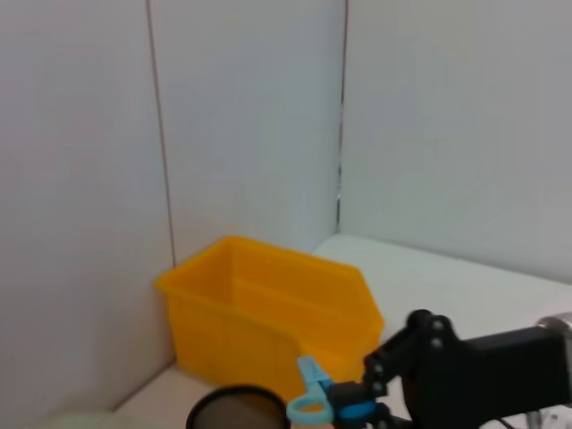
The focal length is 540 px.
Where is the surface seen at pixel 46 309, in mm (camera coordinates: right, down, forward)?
(-211, 85, 498)

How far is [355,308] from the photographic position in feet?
2.047

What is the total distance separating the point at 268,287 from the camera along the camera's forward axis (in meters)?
0.686

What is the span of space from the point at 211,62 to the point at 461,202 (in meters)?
0.458

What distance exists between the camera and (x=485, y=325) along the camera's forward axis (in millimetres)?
715

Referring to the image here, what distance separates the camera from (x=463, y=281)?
81.6cm

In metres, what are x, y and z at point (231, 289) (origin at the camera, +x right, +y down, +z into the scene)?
(-0.063, 0.095, 0.710)

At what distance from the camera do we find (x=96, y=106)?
494 millimetres

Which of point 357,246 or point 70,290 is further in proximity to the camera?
point 357,246

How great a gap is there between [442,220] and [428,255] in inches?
2.49

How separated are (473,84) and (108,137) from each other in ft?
1.715

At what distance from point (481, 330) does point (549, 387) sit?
373 mm

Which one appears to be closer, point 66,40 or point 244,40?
point 66,40

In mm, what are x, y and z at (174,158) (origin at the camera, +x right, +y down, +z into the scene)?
(-114, -63, 592)

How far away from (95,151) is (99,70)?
7.3 cm

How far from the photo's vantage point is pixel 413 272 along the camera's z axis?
2.783 ft

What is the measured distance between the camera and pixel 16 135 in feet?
1.433

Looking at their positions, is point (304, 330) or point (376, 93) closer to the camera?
point (304, 330)

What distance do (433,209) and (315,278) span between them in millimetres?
324

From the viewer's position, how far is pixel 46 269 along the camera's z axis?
489 millimetres

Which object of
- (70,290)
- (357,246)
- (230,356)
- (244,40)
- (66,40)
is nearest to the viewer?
(66,40)

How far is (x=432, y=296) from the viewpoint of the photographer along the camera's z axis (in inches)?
30.80

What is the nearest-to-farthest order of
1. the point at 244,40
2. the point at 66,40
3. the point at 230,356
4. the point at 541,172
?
the point at 66,40, the point at 230,356, the point at 244,40, the point at 541,172
